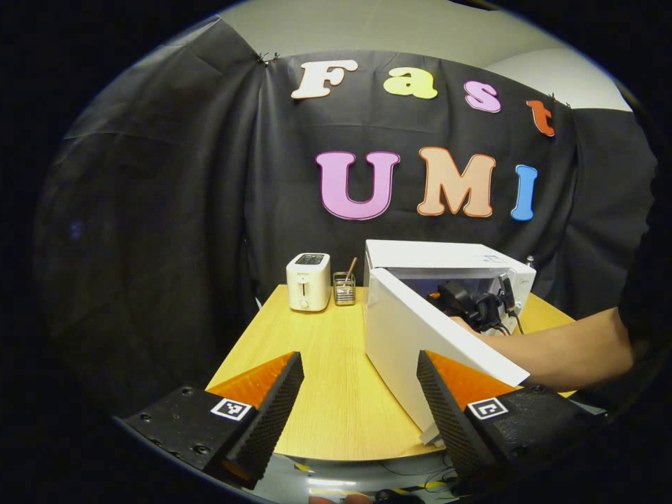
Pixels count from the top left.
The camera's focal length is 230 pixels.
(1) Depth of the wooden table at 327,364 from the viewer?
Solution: ~42.6cm
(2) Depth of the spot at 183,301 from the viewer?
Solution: ~55.7cm
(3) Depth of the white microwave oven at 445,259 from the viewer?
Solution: ~45.9cm
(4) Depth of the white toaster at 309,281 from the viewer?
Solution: ~62.4cm
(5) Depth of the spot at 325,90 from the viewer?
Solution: ~70.1cm
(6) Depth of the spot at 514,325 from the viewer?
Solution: ~41.8cm
